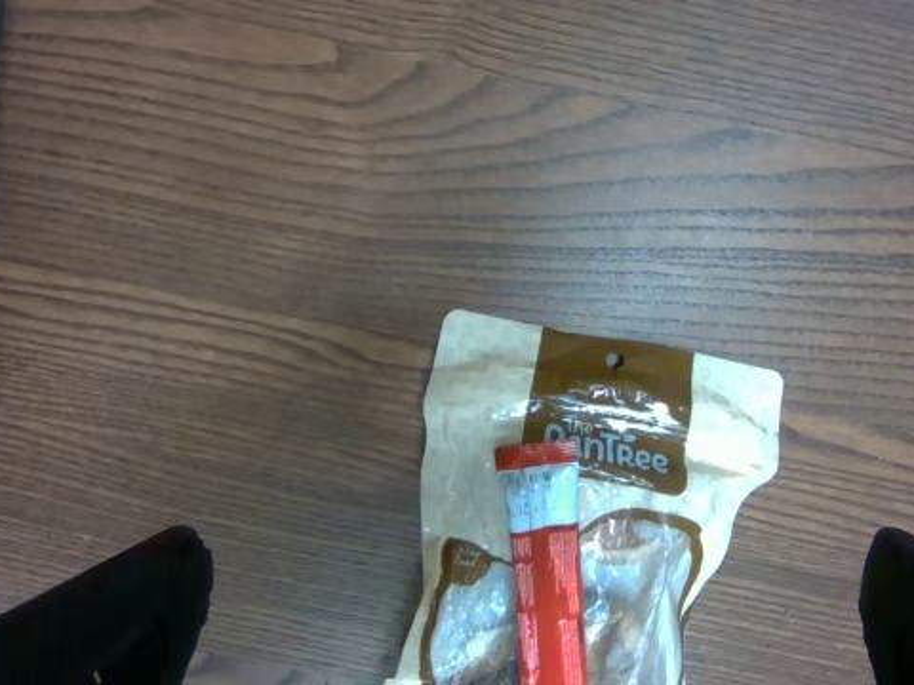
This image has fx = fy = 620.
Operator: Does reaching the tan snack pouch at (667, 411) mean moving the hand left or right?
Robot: right
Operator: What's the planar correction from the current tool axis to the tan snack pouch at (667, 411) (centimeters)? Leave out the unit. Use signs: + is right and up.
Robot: (6.0, -7.1)
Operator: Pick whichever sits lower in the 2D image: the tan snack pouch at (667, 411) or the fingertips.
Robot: the fingertips
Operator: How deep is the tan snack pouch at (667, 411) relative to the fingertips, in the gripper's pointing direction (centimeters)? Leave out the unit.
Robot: 15.6
